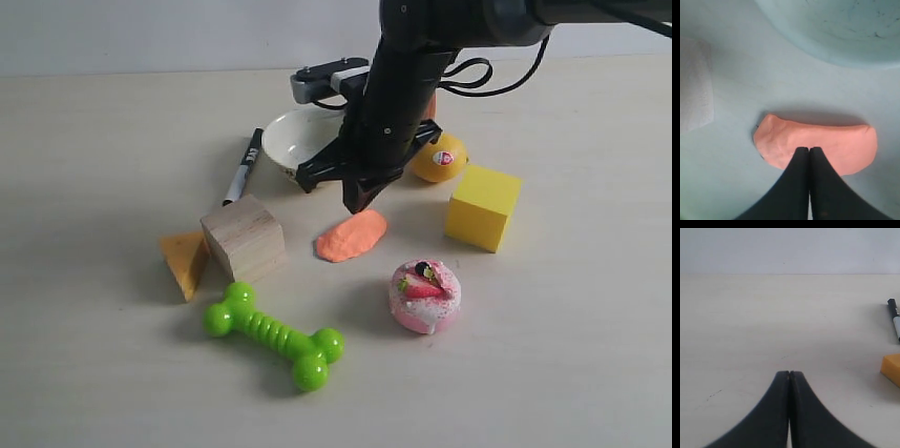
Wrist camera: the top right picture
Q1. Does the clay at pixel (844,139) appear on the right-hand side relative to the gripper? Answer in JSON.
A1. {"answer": true}

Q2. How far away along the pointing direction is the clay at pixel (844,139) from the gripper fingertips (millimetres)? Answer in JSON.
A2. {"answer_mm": 36}

